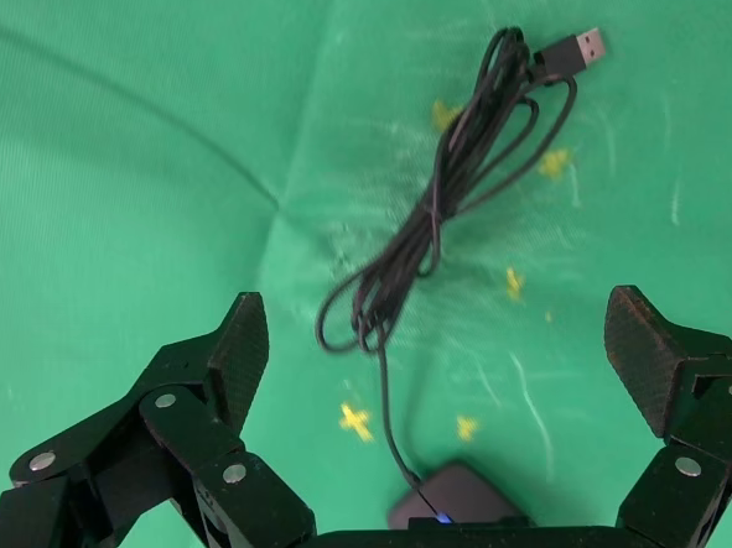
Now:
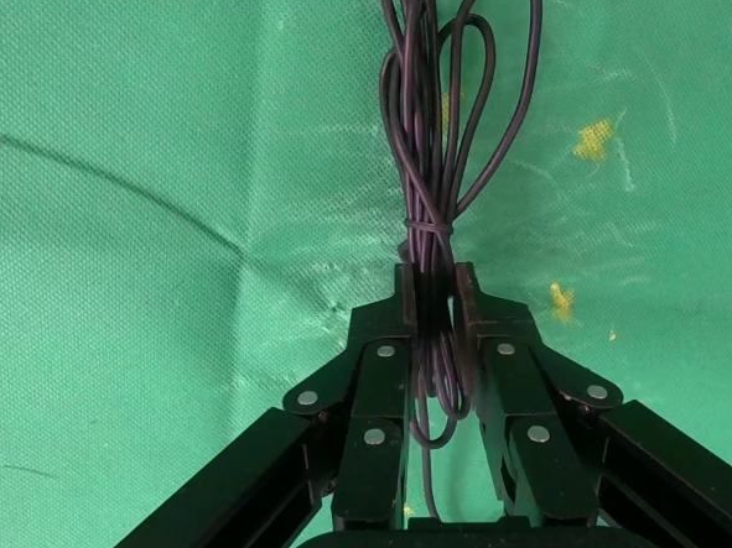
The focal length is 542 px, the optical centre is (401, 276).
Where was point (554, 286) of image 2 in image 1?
[509, 271]
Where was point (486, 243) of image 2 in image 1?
[464, 227]
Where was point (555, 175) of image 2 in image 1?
[522, 184]
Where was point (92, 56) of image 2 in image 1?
[195, 36]
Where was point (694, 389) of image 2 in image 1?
[604, 369]
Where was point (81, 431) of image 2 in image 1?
[122, 327]
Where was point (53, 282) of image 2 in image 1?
[127, 203]
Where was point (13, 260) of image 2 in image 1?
[99, 180]
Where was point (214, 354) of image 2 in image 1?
[241, 281]
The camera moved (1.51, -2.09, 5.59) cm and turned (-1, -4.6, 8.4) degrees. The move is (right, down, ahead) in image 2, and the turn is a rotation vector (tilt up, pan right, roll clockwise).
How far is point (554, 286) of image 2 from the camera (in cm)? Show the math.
Same point in image 1: (509, 271)
Lens distortion: small
Without the rotation = (509, 271) rotated by (1, 4.6, -8.4) degrees = (552, 242)
Disparity in y = 242 - 286 = -44 px
Pixels from centre = 242 - 276 = -34 px
Depth = (focal length * move down - pixels from centre * move ahead) / disparity = (542 * (-2.09) - (-34) * 5.59) / (-44) = (-1132.78 - (-190.06)) / (-44) = -942.72 / (-44) = 21.4 cm
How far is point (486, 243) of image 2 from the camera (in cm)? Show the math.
Same point in image 1: (464, 227)
Lens distortion: small
Without the rotation = (464, 227) rotated by (1, 4.6, -8.4) degrees = (500, 205)
Disparity in y = 205 - 243 = -38 px
Pixels from centre = 205 - 276 = -71 px
Depth = (focal length * move down - pixels from centre * move ahead) / disparity = (542 * (-2.09) - (-71) * 5.59) / (-38) = (-1132.78 - (-396.89)) / (-38) = -735.89 / (-38) = 19.4 cm
